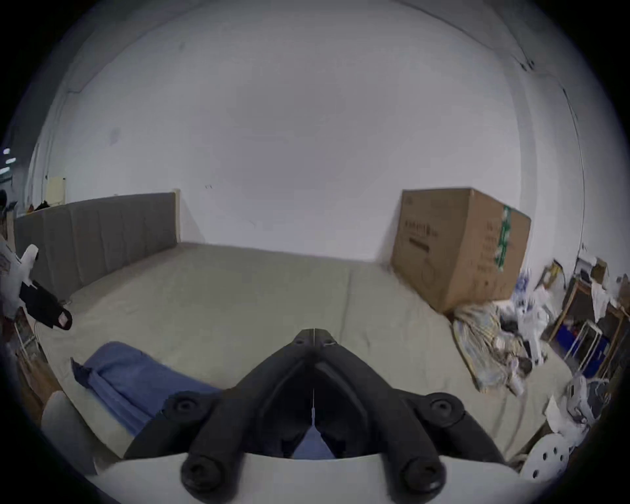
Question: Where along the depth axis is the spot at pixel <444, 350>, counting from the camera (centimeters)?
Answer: About 40.6cm from the camera.

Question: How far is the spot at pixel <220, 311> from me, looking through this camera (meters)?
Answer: About 0.494m.

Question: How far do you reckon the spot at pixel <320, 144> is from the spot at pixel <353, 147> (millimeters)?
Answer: I'd say 195mm.

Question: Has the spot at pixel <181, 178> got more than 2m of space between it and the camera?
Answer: no

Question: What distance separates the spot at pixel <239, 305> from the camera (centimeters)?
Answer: Somewhere near 54.2cm.

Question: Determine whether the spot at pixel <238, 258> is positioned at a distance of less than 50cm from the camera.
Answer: no

